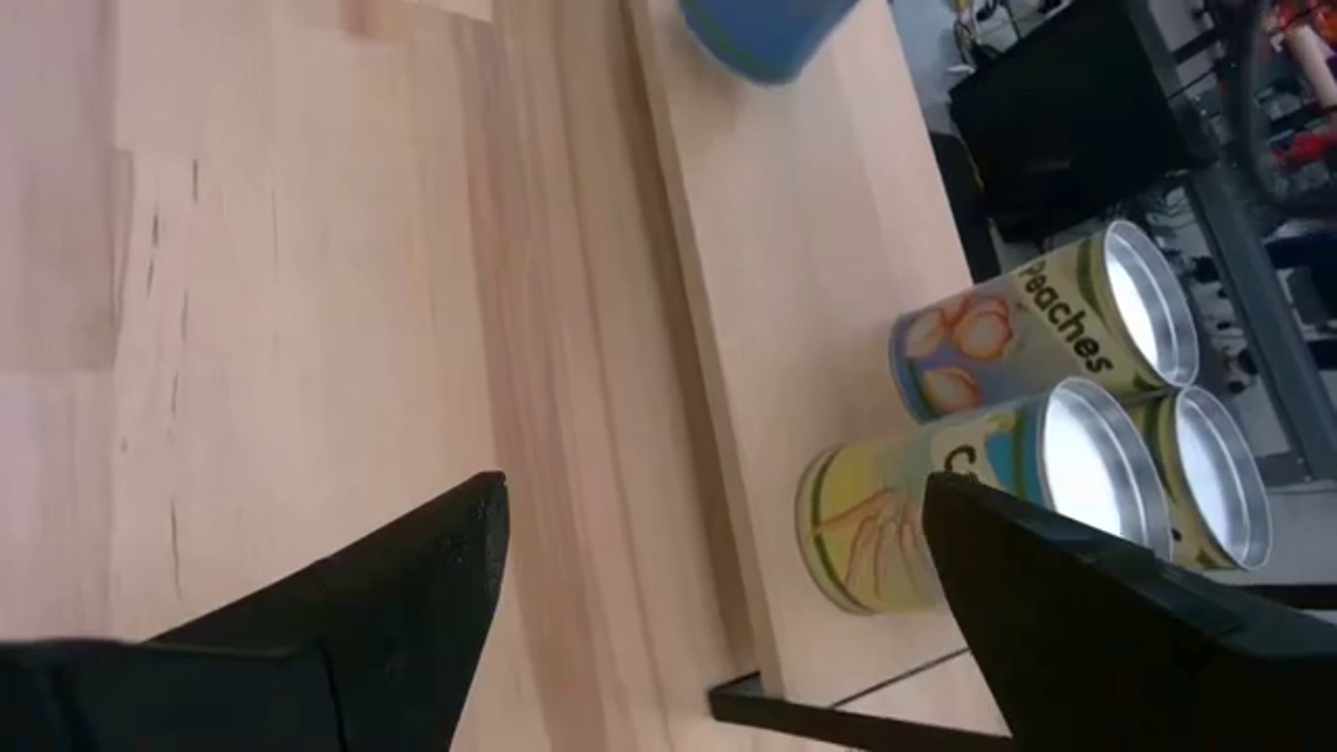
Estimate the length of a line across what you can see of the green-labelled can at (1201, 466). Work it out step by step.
Actual size ~ 6.3 cm
Edge pixels: (1179, 391), (1233, 569)
Size in the image = sqrt((1233 - 1179)**2 + (569 - 391)**2) = 186 px
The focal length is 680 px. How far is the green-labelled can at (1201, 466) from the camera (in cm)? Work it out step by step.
Depth = focal length * actual size / size in the image = 680 * 6.3 / 186 = 23.0 cm
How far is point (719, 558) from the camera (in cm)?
28.9
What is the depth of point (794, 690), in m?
0.24
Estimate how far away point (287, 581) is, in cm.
6.9
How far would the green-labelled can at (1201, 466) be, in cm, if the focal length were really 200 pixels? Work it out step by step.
Depth = focal length * actual size / size in the image = 200 * 6.3 / 186 = 6.8 cm
